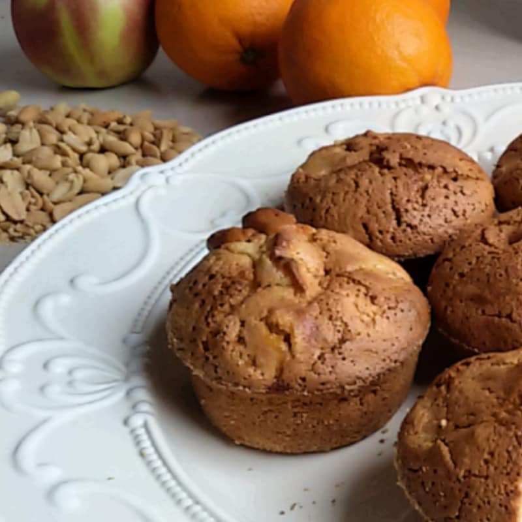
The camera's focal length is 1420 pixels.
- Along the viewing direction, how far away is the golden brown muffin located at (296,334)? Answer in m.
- 0.383 meters
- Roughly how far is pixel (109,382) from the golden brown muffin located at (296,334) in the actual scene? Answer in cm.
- 6.0 centimeters
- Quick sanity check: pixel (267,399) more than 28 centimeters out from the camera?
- yes
